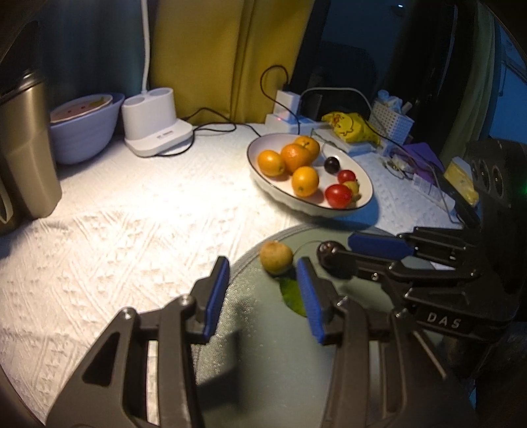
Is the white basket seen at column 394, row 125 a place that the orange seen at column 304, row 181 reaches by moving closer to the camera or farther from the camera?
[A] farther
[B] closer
A
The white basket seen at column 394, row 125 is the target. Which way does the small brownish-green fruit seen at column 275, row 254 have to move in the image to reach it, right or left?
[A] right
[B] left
A
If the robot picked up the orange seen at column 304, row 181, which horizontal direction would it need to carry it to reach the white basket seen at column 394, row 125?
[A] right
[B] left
A
